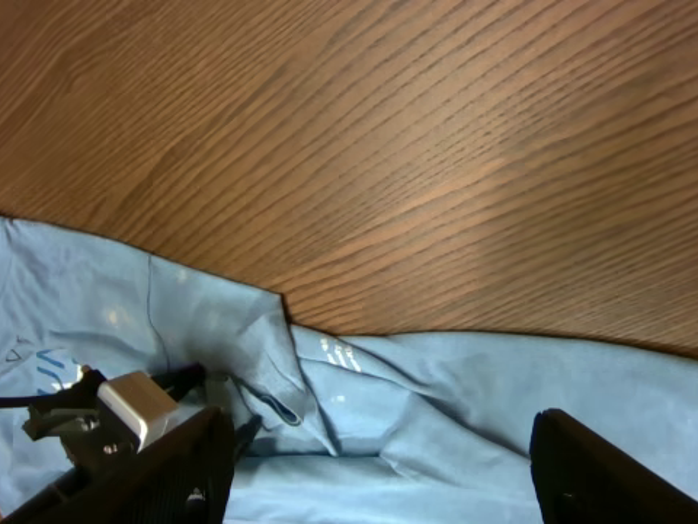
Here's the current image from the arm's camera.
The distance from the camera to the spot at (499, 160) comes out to 28 centimeters.
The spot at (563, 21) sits 25 centimeters from the camera.
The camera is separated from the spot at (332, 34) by 30 centimeters.
